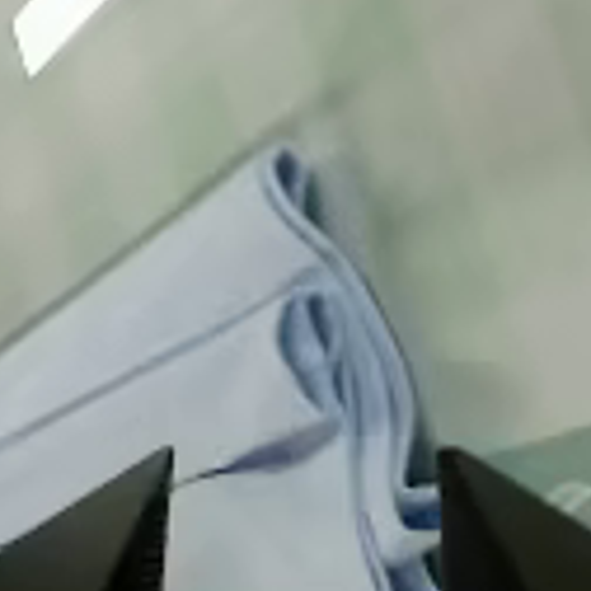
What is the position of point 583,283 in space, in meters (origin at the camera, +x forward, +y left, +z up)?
(0.295, -0.079, 0.003)

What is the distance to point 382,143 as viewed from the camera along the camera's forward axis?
33.7 centimetres

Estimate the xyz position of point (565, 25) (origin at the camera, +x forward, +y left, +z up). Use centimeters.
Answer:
(28.8, -7.3, 7.3)

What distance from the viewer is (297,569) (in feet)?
1.29

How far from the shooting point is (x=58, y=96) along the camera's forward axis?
1.473ft

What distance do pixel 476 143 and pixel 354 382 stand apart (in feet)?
0.30

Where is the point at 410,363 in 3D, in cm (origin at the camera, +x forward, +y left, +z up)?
(34.3, -3.7, -2.2)

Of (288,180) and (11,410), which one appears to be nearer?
(288,180)

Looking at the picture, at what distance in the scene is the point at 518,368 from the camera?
314mm

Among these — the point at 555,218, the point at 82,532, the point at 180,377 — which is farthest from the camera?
the point at 180,377

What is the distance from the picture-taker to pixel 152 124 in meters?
0.41

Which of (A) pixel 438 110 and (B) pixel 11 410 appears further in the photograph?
(B) pixel 11 410

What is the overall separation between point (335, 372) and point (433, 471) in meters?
0.05

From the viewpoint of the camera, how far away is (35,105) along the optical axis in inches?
18.15

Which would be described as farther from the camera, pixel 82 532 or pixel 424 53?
pixel 424 53

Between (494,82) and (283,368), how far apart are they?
128 mm

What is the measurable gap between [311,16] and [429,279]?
9.5cm

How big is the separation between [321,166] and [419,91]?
1.86 inches

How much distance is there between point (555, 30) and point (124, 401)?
9.51 inches

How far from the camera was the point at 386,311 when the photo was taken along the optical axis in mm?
347

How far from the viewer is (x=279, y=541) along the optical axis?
399 mm

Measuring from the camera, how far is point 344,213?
1.156ft

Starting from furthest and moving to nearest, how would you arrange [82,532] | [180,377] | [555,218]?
[180,377], [555,218], [82,532]
